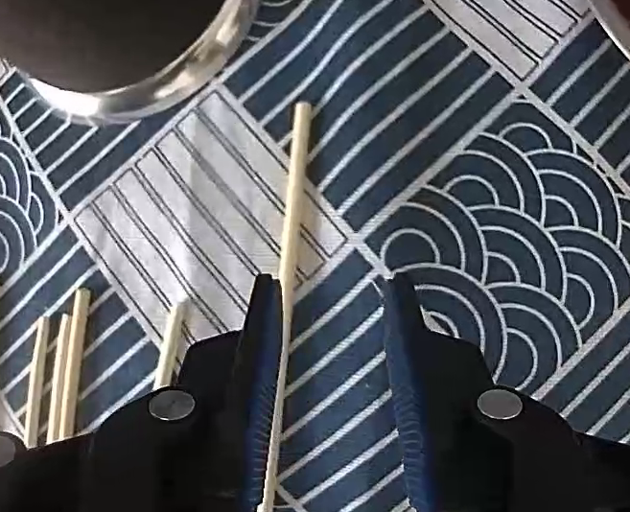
Question: Hey, which is nearer the camera, the spot at (x=307, y=494) or the spot at (x=194, y=459)?
Answer: The spot at (x=194, y=459).

Question: Tell me the distance from the camera to the spot at (x=597, y=318). (in cm)
Answer: 17.0cm.

Question: how far away is the spot at (x=588, y=196) from the spot at (x=597, y=318)
(in cm)
Answer: 3.9cm.

Question: I'd like the distance from the camera to the spot at (x=182, y=120). (in cm)
Answer: 20.2cm.

Question: Where along the depth axis is the spot at (x=588, y=196), counting from the camera? (in cm)
Answer: 17.2cm.

